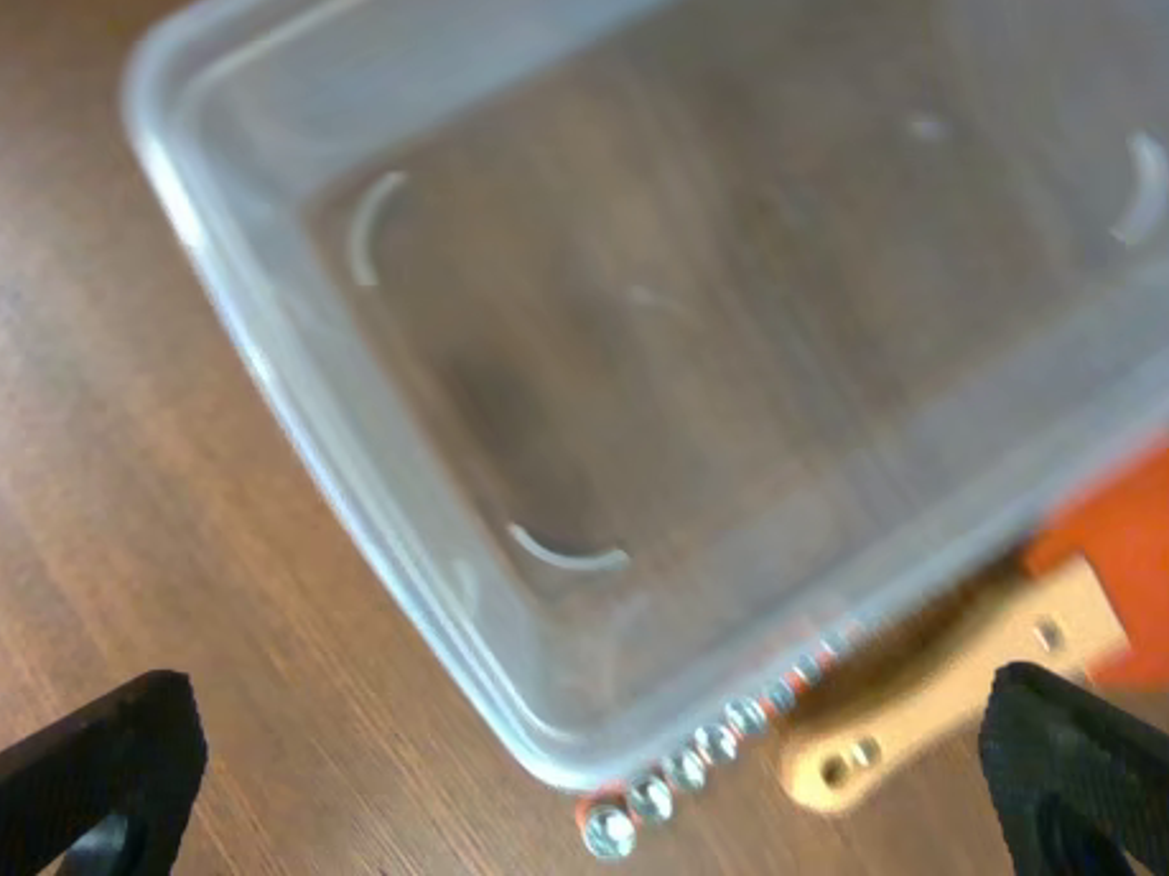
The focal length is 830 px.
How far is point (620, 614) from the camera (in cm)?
27.9
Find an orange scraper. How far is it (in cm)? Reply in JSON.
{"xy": [1132, 612], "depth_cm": 29.0}
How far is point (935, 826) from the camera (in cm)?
29.3
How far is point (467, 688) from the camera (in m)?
0.27
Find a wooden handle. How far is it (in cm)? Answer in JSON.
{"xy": [1045, 622], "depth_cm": 28.3}
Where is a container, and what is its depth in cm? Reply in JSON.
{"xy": [729, 261], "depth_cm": 28.5}
